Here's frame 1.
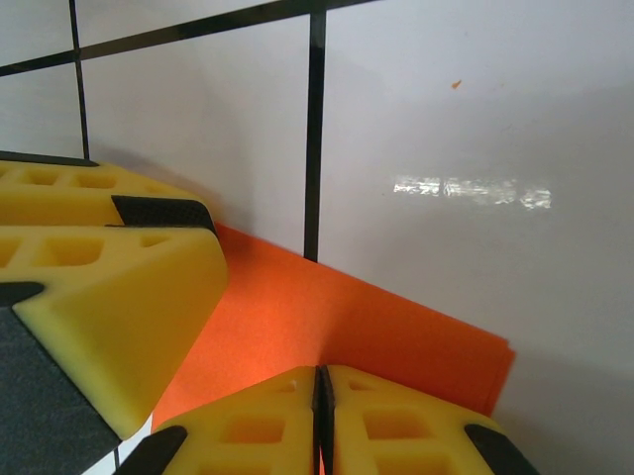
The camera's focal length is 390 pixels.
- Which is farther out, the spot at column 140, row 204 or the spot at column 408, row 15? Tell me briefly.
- The spot at column 140, row 204 is deeper.
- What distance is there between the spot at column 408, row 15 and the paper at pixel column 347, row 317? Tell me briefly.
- It comes to 0.060 m.
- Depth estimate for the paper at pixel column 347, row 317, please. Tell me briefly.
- Roughly 0.086 m from the viewpoint.
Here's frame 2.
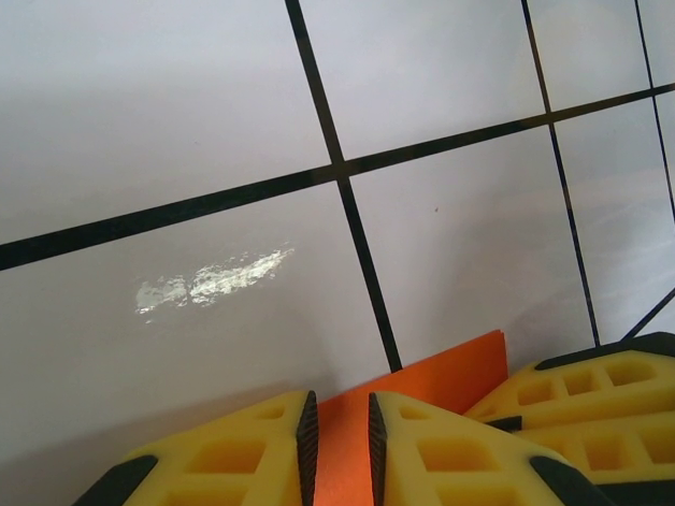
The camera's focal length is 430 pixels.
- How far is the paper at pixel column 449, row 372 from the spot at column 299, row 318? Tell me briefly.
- Roughly 0.052 m.
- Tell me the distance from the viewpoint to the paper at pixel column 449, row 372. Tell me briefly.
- 0.122 m from the camera.
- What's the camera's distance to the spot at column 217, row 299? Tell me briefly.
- That's 0.086 m.
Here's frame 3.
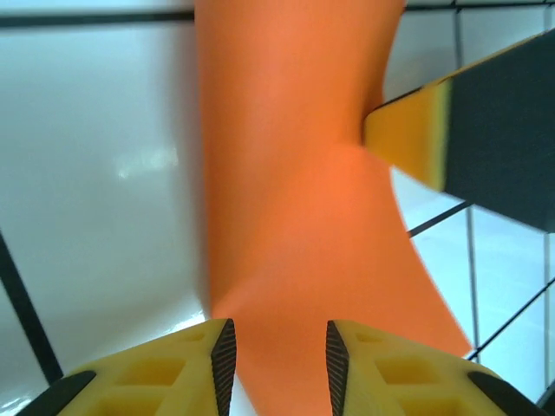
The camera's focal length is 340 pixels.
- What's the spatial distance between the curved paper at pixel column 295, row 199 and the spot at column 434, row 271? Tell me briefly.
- Straight line: 0.100 m.
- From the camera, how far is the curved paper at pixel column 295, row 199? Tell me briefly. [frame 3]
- Its depth is about 0.126 m.
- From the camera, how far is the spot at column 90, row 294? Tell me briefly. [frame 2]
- 0.074 m or so.
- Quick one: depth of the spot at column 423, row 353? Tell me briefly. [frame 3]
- Estimated at 0.069 m.
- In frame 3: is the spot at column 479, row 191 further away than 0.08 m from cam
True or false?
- true
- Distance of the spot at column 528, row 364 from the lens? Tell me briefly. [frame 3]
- Around 0.262 m.
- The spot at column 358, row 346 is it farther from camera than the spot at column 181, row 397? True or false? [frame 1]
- false
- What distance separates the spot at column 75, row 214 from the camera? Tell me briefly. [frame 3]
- I'd say 0.090 m.
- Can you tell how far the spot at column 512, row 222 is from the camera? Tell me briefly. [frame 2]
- Roughly 0.142 m.
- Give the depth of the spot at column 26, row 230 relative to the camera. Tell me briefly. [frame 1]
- Looks like 0.072 m.
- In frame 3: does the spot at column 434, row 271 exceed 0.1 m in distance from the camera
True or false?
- true
